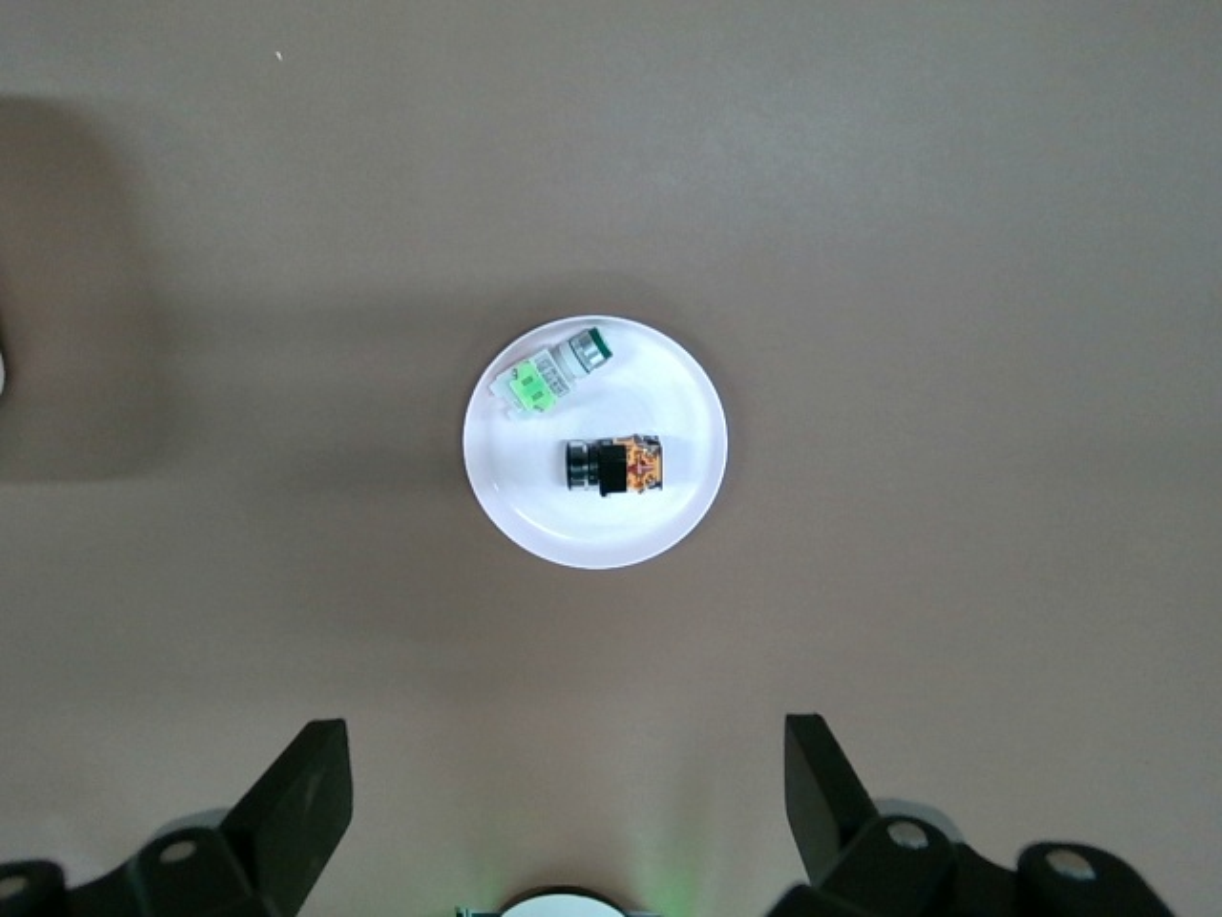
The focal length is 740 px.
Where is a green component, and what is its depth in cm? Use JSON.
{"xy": [527, 386], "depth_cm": 49.1}
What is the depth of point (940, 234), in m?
0.488
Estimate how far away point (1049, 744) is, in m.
0.615
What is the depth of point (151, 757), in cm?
62.0
